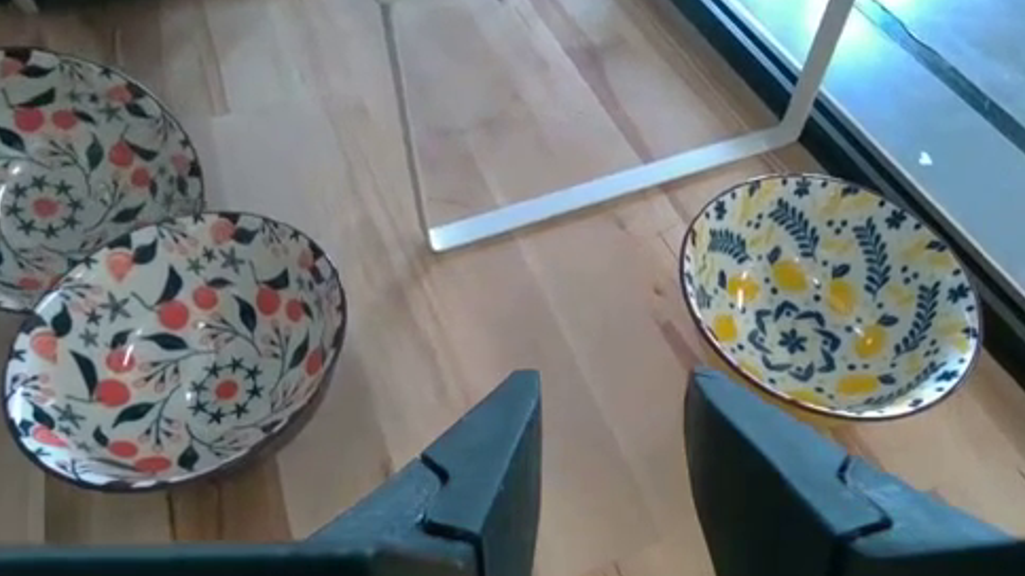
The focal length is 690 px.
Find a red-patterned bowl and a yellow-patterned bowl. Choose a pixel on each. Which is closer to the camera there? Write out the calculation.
Red-patterned bowl: pixel (176, 348), depth ≈ 29.2 cm
Yellow-patterned bowl: pixel (831, 299), depth ≈ 32.2 cm
Comparison: 29.2 < 32.2
Answer: red-patterned bowl
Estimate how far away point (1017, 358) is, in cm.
31.3
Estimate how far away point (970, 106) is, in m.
1.737
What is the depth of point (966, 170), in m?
1.601
